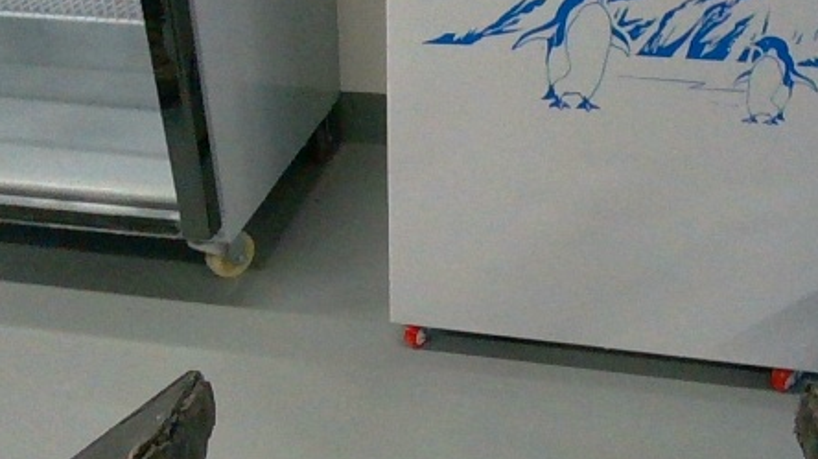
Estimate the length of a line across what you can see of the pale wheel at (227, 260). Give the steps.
True span: about 6.7 cm
Edge pixels: (212, 270), (255, 245)
Apparent span = sqrt((255 - 212)^2 + (270 - 245)^2) = 50 px
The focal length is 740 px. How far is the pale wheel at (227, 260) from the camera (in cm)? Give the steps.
Depth = focal length * true span / apparent span = 740 * 6.7 / 50 = 99.2 cm
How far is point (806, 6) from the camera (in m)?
0.63
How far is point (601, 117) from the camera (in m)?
0.71
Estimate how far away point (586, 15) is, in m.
0.66
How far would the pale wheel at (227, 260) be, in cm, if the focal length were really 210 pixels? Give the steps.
Depth = focal length * true span / apparent span = 210 * 6.7 / 50 = 28.1 cm
